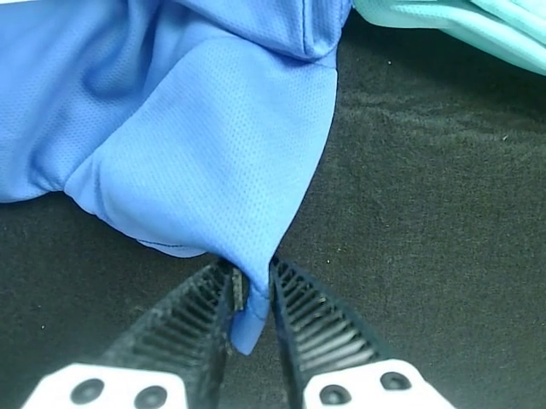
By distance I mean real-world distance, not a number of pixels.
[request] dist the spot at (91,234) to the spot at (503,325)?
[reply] I'd say 22.1 centimeters.
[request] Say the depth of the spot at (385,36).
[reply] Roughly 18.6 centimeters from the viewpoint.
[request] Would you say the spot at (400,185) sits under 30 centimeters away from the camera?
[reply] Yes.
